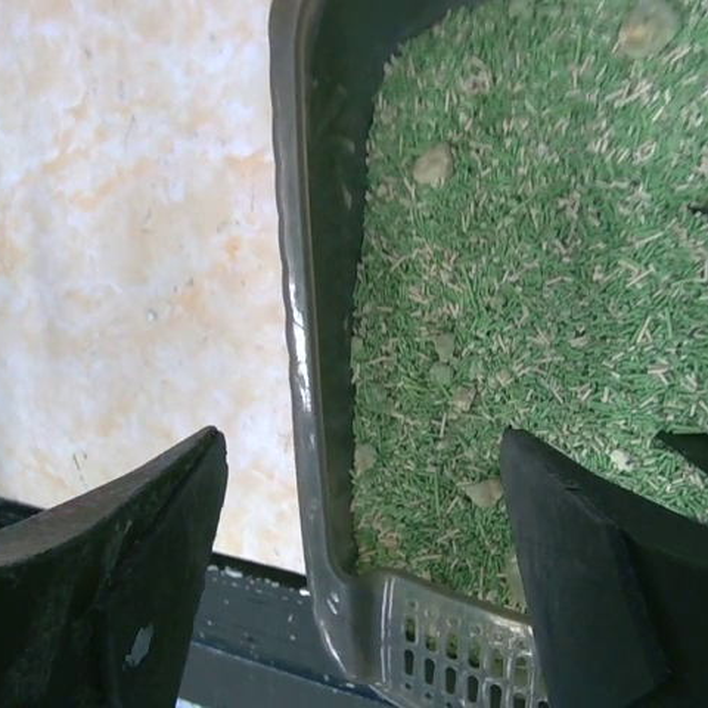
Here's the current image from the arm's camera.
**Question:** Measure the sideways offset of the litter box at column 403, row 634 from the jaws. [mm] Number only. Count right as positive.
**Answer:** 13

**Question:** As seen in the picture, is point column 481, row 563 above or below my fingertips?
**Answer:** below

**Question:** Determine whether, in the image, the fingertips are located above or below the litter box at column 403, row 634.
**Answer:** above

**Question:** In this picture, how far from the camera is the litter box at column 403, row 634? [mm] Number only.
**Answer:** 257

